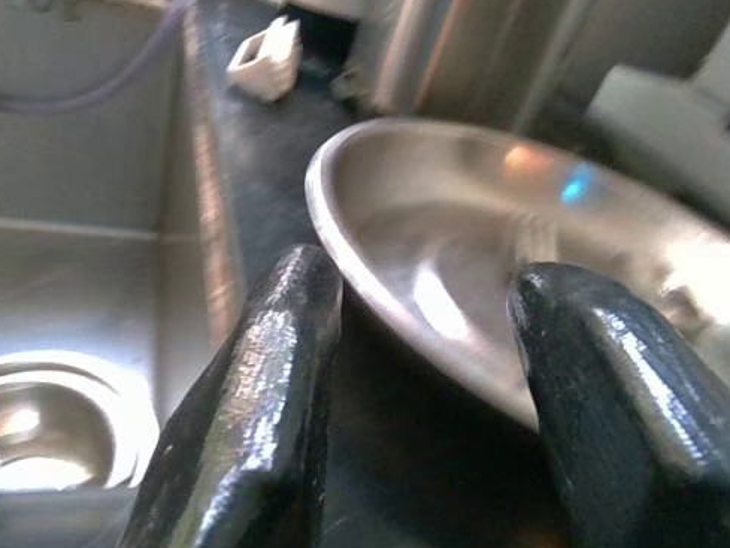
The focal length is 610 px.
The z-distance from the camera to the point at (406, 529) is 14.3 cm.
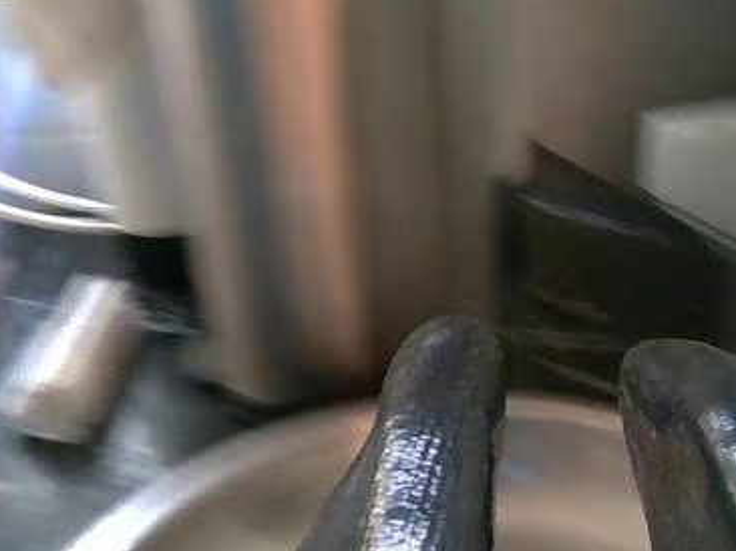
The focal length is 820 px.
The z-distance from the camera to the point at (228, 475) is 21.7 cm.
